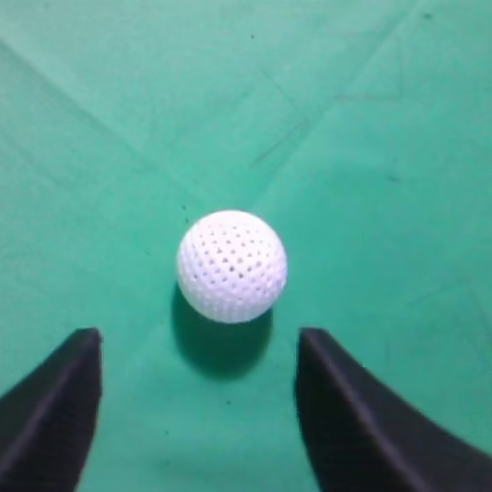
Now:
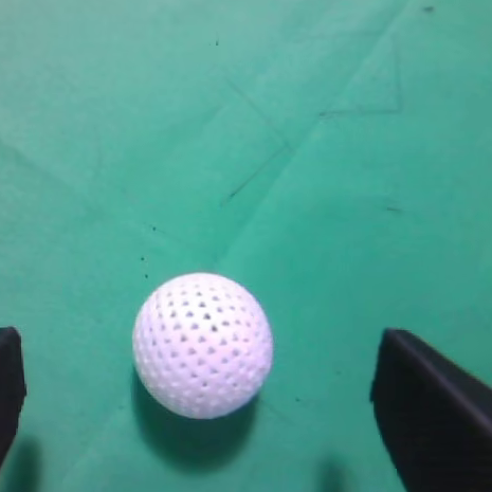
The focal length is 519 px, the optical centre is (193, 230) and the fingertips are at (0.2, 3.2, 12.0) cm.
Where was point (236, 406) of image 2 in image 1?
[257, 313]
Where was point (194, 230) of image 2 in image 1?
[227, 185]
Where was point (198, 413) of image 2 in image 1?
[226, 318]
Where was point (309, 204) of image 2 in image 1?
[323, 170]
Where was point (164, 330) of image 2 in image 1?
[199, 256]
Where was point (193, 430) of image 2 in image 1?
[218, 344]
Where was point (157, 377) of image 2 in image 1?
[193, 291]
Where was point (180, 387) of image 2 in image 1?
[211, 298]
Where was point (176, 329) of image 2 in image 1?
[208, 255]
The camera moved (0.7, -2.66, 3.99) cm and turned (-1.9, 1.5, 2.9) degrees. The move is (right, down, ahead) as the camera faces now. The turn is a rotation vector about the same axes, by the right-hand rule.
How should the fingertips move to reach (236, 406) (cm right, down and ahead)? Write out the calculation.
Same point in image 1: (257, 313)
Lens distortion: small
Without the rotation = (257, 313) rotated by (1.9, -1.5, -2.9) degrees = (247, 292)
Shift in y = 292 - 406 = -114 px
Pixels from centre = 292 - 230 = 62 px
Depth = (focal length * move down - pixels from centre * move ahead) / shift = (519 * (-2.66) - 62 * 3.99) / (-114) = (-1380.54 - 247.38) / (-114) = -1627.92 / (-114) = 14.3 cm
Right of the camera = (x - centre x) * depth / focal length = (236 - 193) * 14.3 / 519 = 1.2 cm
Down from the camera = (y - centre y) * depth / focal length = (406 - 230) * 14.3 / 519 = 4.8 cm
Offset = (right, down, depth) - fingertips = (1.2, 4.8, 14.3) - (0.2, 3.2, 12.0) = (1.0, 1.6, 2.3) cm
Would the fingertips close on that exact spot? no
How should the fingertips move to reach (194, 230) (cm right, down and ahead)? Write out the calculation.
Same point in image 1: (227, 185)
Lens distortion: small
Without the rotation = (227, 185) rotated by (1.9, -1.5, -2.9) degrees = (211, 166)
Shift in y = 166 - 230 = -64 px
Pixels from centre = 166 - 230 = -64 px
Depth = (focal length * move down - pixels from centre * move ahead) / shift = (519 * (-2.66) - (-64) * 3.99) / (-64) = (-1380.54 - (-255.36)) / (-64) = -1125.18 / (-64) = 17.6 cm
Right of the camera = (x - centre x) * depth / focal length = (194 - 193) * 17.6 / 519 = 0.0 cm
Down from the camera = (y - centre y) * depth / focal length = (230 - 230) * 17.6 / 519 = 0.0 cm
Offset = (right, down, depth) - fingertips = (0.0, 0.0, 17.6) - (0.2, 3.2, 12.0) = (-0.2, -3.2, 5.6) cm
Would the fingertips close on that exact spot? no
